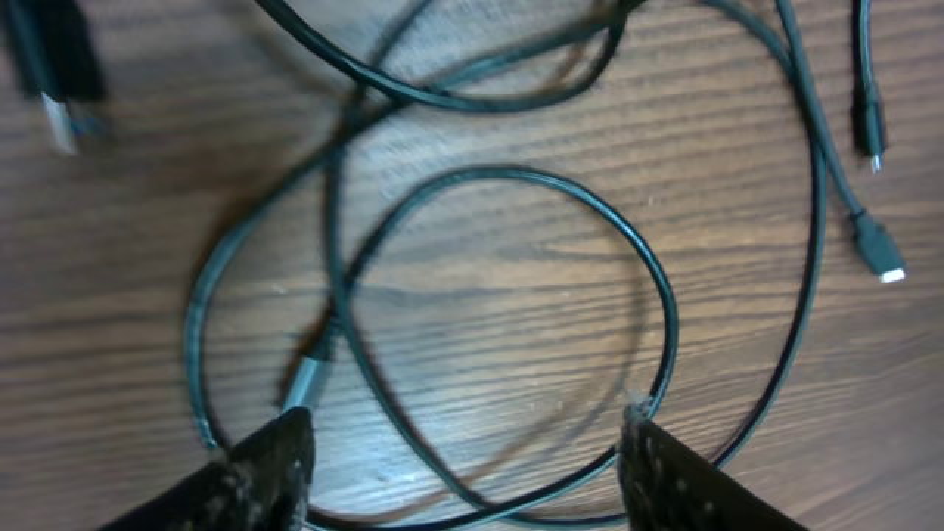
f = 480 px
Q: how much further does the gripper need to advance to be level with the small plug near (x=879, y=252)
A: 13.1 cm.
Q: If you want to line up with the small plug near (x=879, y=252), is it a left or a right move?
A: Right, I think.
